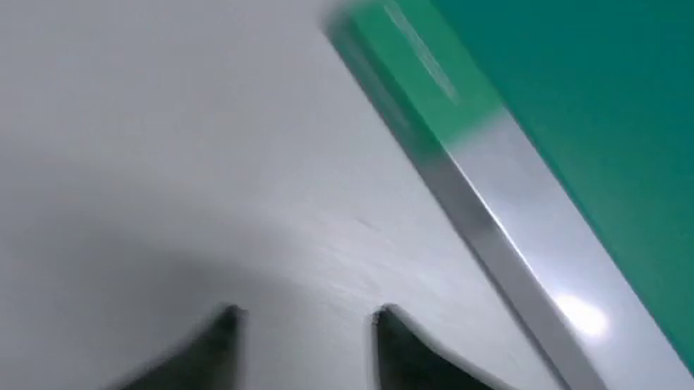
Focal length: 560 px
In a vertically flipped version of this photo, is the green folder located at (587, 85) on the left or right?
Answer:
right
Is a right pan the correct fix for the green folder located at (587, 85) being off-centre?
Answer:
yes
